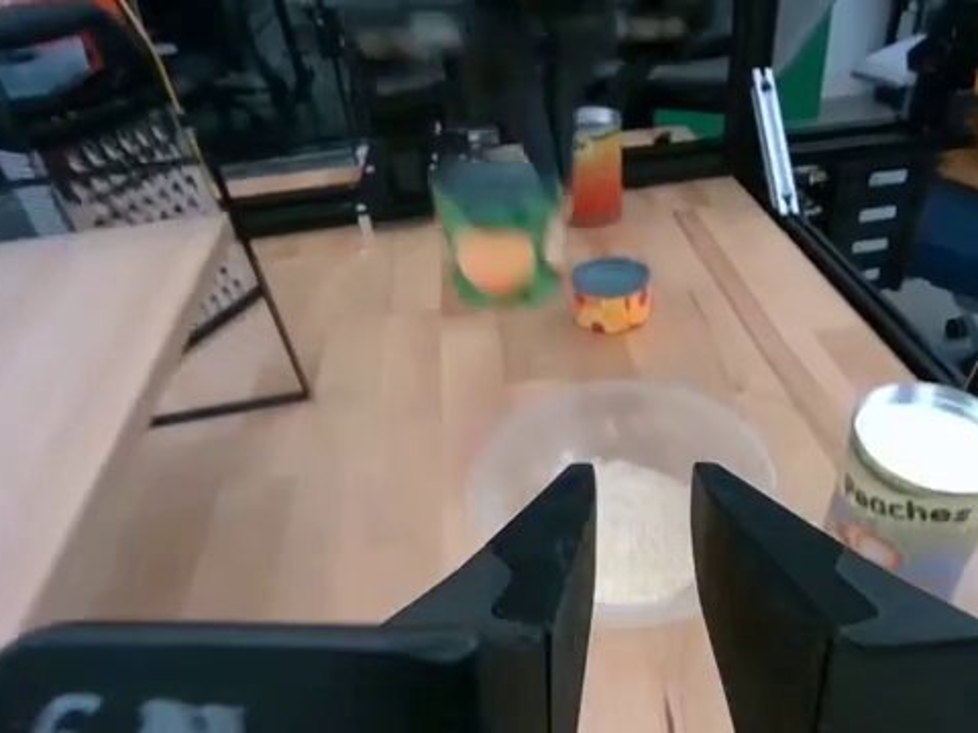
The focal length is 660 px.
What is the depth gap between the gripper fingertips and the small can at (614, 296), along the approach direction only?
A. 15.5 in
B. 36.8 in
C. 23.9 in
A
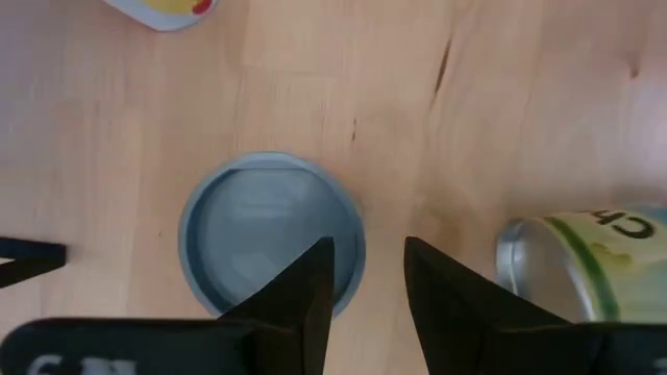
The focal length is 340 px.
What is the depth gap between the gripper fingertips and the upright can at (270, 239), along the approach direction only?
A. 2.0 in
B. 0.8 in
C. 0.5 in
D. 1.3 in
A
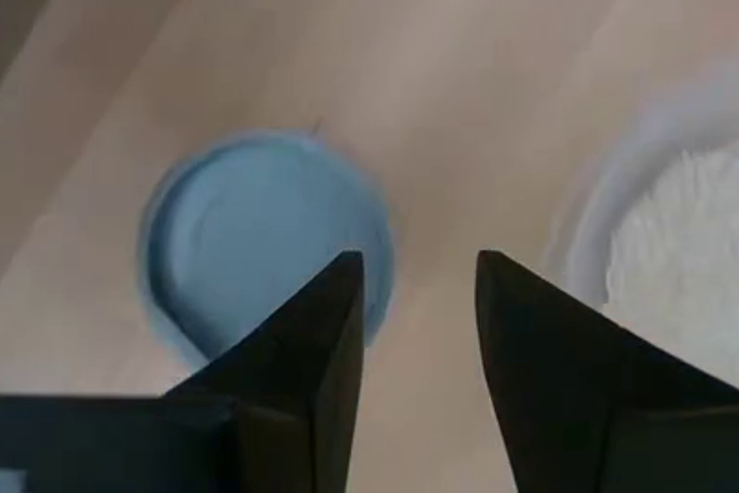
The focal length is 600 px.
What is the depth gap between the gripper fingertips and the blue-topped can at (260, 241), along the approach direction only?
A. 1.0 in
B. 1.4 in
B
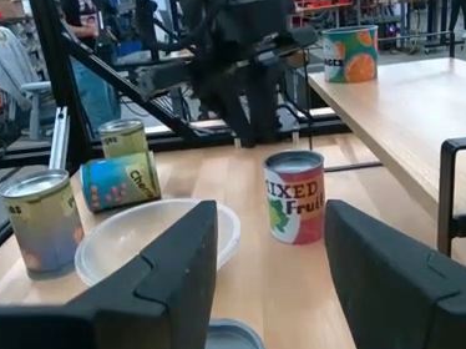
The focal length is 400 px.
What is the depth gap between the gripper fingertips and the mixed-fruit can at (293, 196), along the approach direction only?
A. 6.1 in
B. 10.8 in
B
